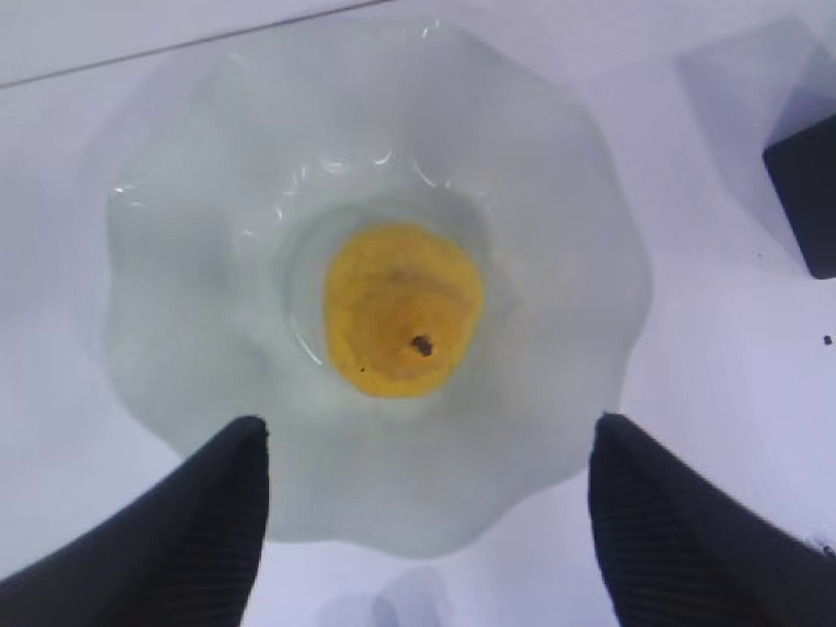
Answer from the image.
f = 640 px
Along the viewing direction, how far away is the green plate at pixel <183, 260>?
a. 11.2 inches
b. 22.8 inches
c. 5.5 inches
a

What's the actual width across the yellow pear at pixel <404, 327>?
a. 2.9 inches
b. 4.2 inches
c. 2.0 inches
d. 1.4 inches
a

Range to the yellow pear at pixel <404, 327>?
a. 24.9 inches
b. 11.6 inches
b

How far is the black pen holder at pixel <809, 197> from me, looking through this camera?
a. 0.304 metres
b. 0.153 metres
a

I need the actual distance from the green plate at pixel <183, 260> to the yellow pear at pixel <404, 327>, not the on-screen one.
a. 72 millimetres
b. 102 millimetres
b

